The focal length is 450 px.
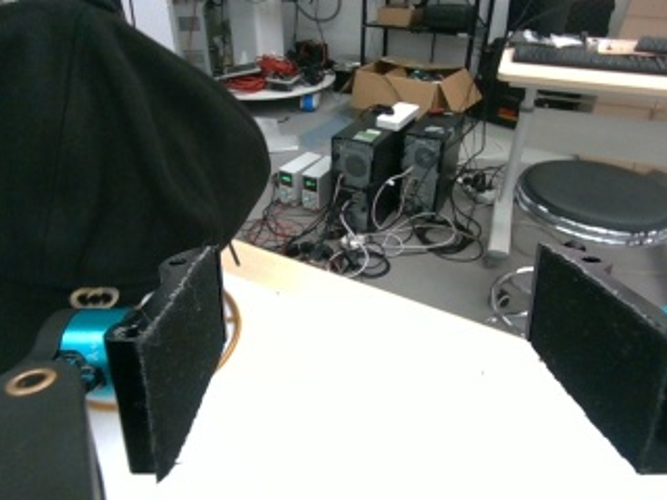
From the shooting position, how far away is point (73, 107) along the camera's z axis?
0.227m

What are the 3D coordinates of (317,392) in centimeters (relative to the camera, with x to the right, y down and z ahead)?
(-1.2, 11.0, 34.8)

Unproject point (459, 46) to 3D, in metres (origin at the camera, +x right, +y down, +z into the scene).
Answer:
(0.792, -1.278, 2.843)

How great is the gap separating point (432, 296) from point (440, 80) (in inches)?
60.33

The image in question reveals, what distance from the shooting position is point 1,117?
0.708 ft

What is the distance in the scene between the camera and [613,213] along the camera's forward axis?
0.883 meters

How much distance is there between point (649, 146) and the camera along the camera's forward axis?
60.09 inches

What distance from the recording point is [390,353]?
381 millimetres

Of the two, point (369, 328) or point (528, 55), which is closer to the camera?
point (369, 328)

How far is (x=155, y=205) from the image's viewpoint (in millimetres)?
240

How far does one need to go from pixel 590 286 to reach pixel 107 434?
0.336 m

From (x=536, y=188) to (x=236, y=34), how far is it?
249.8 cm

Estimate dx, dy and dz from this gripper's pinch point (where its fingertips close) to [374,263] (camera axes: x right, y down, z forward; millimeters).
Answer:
(131, 40, 1446)

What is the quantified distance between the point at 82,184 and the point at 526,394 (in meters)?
0.333

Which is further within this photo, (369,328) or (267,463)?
(369,328)

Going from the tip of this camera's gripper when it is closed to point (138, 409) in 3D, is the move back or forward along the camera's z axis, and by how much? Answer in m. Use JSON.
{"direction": "back", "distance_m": 0.045}

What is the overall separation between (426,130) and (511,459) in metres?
1.490

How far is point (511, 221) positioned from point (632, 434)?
177.8 centimetres

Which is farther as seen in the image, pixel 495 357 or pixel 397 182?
pixel 397 182

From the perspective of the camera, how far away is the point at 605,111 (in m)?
1.691

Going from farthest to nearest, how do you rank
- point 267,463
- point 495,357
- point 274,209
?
1. point 274,209
2. point 495,357
3. point 267,463

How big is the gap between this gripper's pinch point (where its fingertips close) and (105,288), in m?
0.183

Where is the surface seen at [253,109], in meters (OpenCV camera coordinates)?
(-0.519, -0.909, 2.920)

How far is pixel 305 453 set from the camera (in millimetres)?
308

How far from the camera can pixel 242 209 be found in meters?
0.292

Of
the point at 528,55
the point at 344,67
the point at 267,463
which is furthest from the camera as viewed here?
the point at 344,67

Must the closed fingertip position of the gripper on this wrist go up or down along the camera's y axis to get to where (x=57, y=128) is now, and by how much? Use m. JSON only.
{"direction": "up", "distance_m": 0.067}
